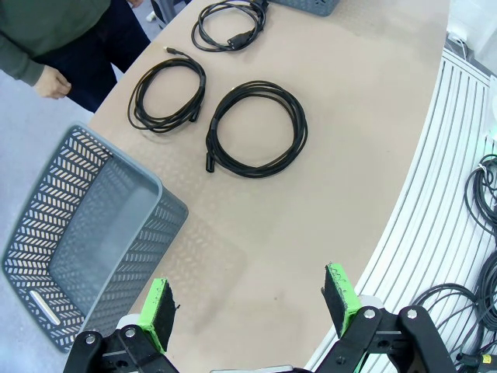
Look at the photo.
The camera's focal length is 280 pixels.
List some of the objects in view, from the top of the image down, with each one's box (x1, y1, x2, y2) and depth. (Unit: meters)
coiled black cable: [127, 47, 207, 133], 0.488 m
coiled black cable: [206, 81, 308, 178], 0.445 m
gray plastic basket: [3, 126, 188, 352], 0.454 m
coiled black cable: [464, 154, 497, 239], 0.531 m
coiled black cable: [412, 283, 485, 373], 0.469 m

